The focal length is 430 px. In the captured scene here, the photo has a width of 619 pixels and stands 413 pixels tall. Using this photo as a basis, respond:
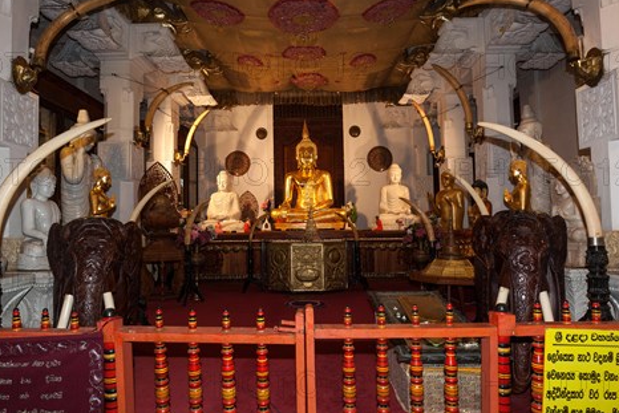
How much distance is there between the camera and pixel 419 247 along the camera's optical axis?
6354mm

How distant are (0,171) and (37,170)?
0.47 m

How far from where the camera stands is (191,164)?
11506 millimetres

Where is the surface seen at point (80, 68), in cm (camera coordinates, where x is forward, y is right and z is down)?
(761, -396, -239)

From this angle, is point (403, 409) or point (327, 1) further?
point (327, 1)

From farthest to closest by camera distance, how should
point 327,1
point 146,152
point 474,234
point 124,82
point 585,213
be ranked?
point 146,152 → point 124,82 → point 327,1 → point 474,234 → point 585,213

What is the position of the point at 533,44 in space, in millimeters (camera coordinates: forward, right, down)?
(7182, 3744, -2708)

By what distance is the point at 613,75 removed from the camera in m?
3.81

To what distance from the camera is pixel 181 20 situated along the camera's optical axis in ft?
20.4

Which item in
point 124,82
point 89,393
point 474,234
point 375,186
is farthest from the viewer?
point 375,186

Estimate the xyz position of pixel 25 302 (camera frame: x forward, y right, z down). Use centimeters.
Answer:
(378, -244, 82)

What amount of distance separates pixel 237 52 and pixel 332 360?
6.01 meters

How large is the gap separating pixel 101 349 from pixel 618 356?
7.38 ft

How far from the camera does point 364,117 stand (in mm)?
11630

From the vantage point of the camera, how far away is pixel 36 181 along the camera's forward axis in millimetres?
4299

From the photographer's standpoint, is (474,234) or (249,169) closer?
(474,234)

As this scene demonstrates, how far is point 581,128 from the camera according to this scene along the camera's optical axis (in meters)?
4.19

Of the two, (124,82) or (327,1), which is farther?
(124,82)

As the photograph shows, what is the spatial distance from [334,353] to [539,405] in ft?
5.83

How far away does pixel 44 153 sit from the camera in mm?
2419

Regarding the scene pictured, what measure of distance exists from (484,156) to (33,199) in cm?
612

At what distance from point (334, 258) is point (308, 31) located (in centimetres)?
343

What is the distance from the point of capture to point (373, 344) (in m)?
3.61
